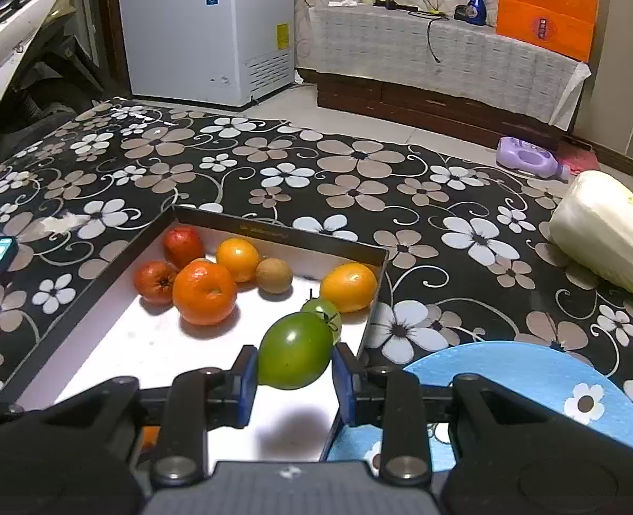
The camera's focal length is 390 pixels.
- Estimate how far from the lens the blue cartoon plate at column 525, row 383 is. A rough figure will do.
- 21 cm.
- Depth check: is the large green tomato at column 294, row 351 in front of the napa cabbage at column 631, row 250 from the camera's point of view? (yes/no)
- Yes.
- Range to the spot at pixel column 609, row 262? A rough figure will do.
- 28 cm.
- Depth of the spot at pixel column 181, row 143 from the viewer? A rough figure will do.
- 48 cm.
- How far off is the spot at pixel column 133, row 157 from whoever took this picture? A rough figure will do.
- 46 cm.
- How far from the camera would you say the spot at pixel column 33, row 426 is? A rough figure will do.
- 5 cm.
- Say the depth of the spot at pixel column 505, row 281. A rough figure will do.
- 30 cm.
